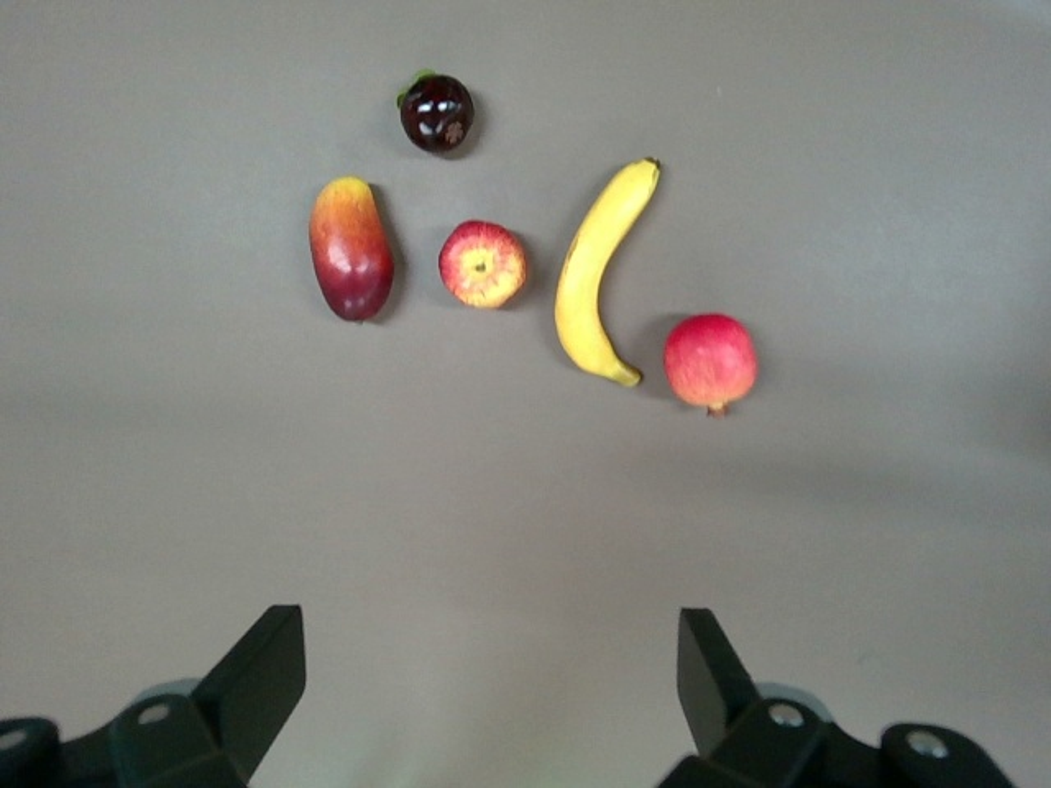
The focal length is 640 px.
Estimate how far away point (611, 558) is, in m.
0.62
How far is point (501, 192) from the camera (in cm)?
56.2
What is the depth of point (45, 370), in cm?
63.0
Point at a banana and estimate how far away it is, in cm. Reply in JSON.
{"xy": [626, 196], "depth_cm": 52.1}
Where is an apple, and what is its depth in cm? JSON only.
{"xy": [483, 266], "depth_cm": 51.4}
